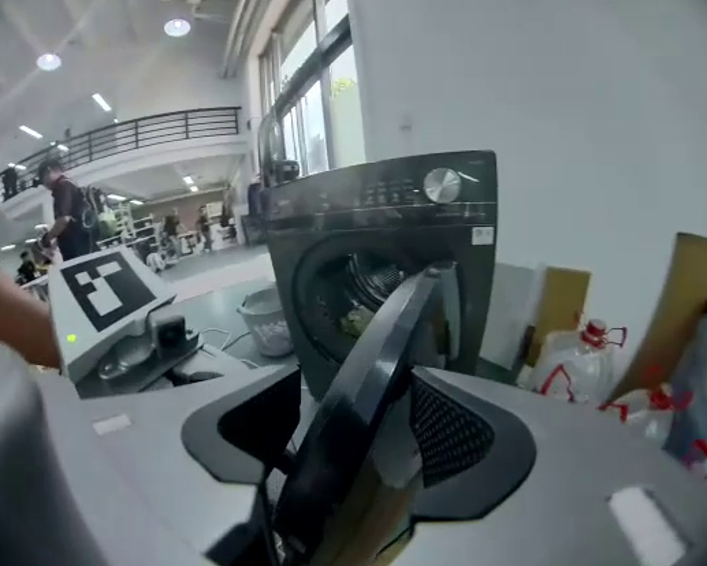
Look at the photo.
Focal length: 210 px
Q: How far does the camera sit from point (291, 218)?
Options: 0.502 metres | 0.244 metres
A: 0.502 metres
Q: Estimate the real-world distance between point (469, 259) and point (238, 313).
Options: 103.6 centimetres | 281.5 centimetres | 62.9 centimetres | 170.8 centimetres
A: 170.8 centimetres
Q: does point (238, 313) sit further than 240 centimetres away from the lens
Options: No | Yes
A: No
